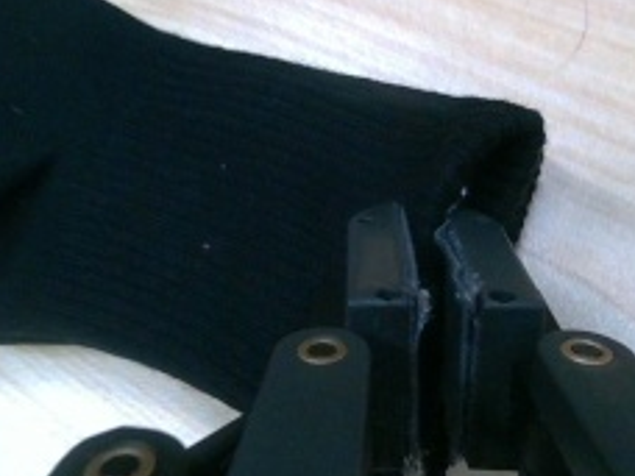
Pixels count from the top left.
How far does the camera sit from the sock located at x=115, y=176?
14.9 cm
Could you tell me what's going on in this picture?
A dark gripper with two worn jaws is reaching toward the open end of a black ribbed knit item, which looks like a sock. The fabric lies on a pale surface with a wood-like grain, and a few specks of lint show on it.
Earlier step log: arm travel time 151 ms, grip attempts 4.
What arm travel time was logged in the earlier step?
The logged arm travel time was 151 ms.
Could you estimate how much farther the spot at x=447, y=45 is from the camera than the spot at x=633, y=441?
10.4 cm
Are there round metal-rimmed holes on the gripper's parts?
Yes, there are.
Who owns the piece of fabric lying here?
The photo can't tell me who it belongs to.
